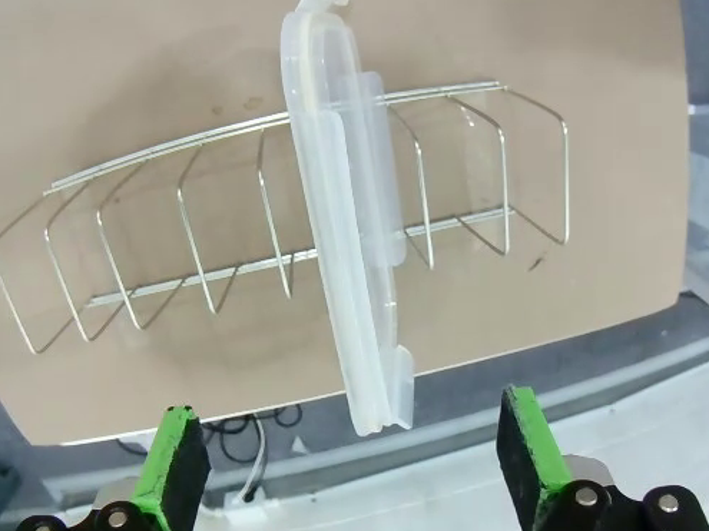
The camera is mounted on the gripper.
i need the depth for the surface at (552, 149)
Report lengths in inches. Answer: ~13.0 inches
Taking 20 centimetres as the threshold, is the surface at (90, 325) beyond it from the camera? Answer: yes
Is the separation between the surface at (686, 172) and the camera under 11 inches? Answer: no
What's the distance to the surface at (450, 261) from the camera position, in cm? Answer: ~35.4 centimetres
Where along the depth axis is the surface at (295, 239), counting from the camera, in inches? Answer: ~13.3 inches
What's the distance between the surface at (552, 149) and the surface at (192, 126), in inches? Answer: ~9.3 inches
